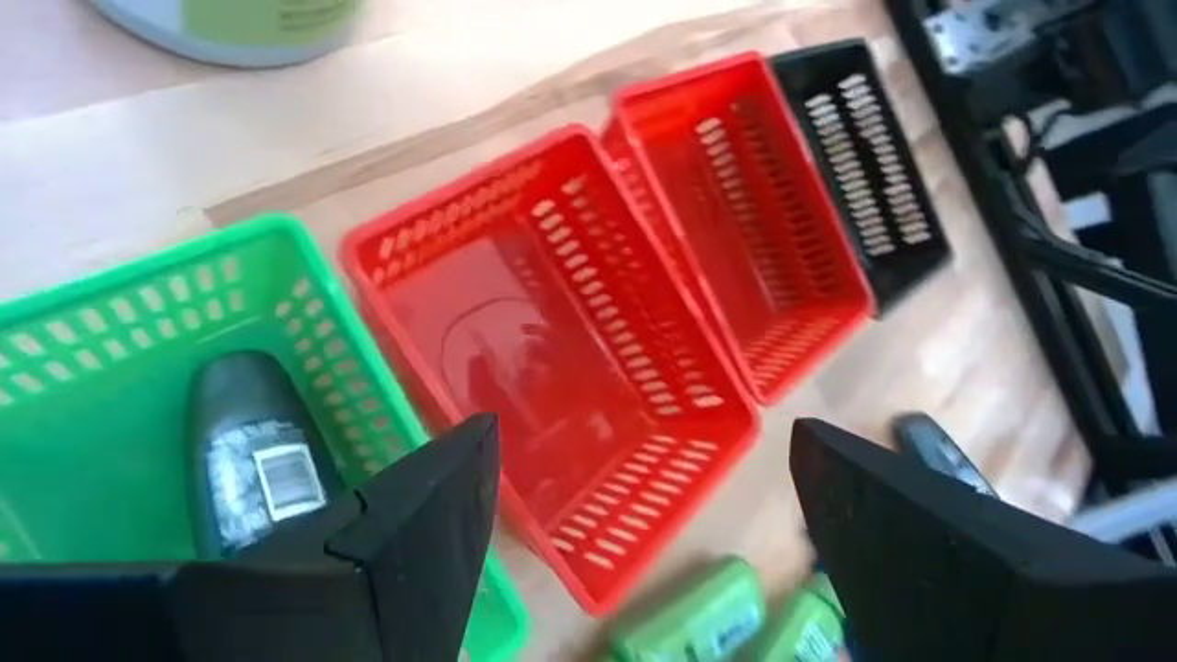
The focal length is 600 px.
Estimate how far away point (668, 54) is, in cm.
35.4
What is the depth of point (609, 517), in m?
0.246
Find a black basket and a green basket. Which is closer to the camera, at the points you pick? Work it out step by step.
Black basket: pixel (865, 157), depth ≈ 39.5 cm
Green basket: pixel (127, 359), depth ≈ 18.3 cm
Depths: 18.3 < 39.5
Answer: green basket
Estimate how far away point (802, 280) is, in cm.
34.2
